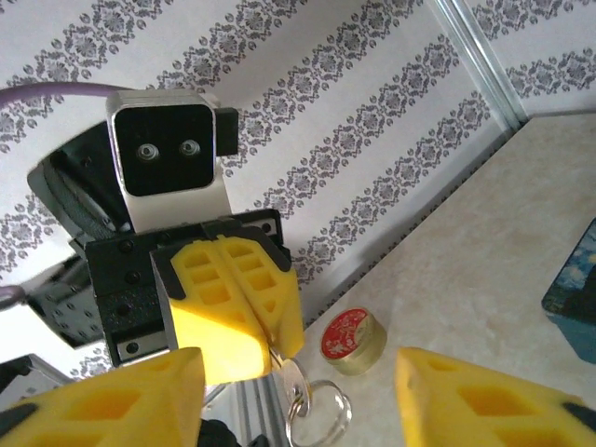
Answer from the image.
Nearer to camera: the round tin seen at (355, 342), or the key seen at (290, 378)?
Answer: The key
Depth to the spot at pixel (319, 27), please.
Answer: 65.1 cm
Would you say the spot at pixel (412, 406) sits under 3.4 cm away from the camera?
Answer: No
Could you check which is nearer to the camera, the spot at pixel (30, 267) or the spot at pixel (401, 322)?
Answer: The spot at pixel (401, 322)
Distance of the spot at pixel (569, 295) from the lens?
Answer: 31.9 cm
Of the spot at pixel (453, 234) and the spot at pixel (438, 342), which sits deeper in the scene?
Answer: The spot at pixel (453, 234)
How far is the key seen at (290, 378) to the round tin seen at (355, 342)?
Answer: 41.5 cm
